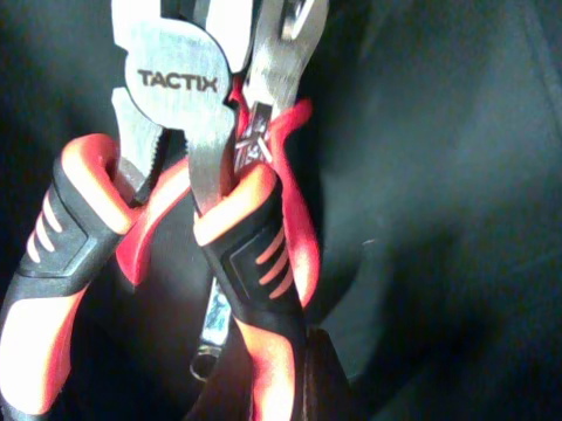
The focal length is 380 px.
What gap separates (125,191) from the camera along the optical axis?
0.268ft

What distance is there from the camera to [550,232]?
12.8 cm

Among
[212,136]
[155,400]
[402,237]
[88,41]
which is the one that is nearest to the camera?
[212,136]

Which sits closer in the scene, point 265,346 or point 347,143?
point 265,346

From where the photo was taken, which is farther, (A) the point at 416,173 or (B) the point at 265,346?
(A) the point at 416,173

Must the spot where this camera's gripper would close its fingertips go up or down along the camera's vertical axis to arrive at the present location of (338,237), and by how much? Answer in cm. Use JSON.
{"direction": "up", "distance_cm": 2.5}

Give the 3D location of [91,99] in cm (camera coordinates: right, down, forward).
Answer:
(-5.8, -3.4, 11.5)

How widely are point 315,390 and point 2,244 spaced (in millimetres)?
125

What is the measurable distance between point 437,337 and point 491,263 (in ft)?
0.118

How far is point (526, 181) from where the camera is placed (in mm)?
121

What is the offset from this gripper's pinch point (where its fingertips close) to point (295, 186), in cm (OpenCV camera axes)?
(0.6, -4.2, 2.2)

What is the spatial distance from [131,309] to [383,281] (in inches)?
3.79

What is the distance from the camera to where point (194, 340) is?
0.499 feet

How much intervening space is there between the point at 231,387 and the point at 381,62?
9.3 centimetres

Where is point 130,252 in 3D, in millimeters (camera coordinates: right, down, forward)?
(-51, 14, 128)

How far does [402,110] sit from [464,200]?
37 millimetres

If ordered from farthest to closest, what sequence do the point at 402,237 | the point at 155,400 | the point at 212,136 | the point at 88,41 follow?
the point at 155,400, the point at 402,237, the point at 88,41, the point at 212,136

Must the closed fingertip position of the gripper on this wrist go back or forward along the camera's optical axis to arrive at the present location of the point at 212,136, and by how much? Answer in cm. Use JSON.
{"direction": "back", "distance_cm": 1.7}

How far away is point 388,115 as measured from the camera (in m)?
0.114

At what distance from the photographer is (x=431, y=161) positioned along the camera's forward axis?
120mm

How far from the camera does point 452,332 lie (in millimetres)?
147

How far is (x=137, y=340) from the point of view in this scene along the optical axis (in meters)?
0.153

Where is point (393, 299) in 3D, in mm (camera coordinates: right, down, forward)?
(42, 33, 142)

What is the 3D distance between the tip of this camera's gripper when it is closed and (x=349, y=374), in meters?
0.076

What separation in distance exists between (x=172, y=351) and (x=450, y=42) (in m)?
0.147

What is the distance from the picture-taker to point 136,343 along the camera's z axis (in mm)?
153

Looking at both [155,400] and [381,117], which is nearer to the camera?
[381,117]
